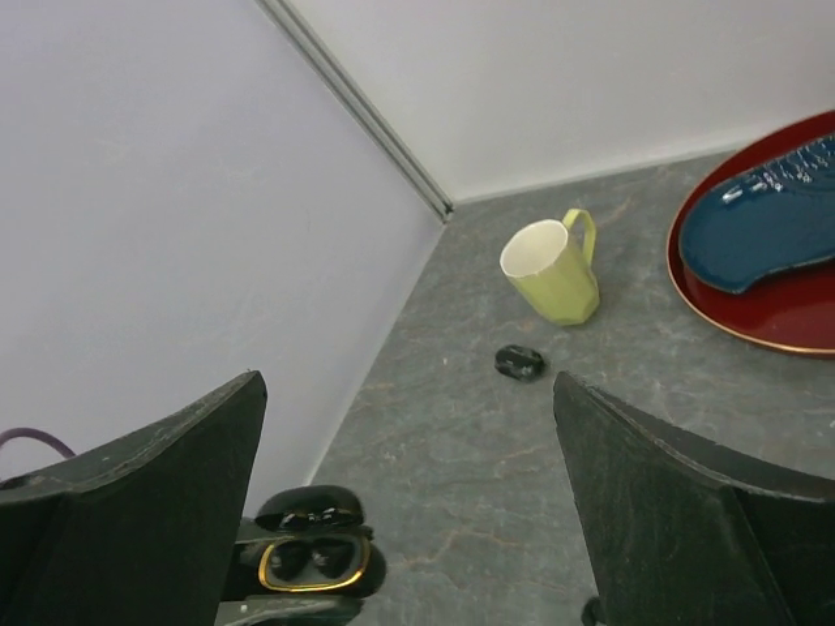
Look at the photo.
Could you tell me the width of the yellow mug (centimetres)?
10 cm
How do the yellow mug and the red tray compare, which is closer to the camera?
the red tray
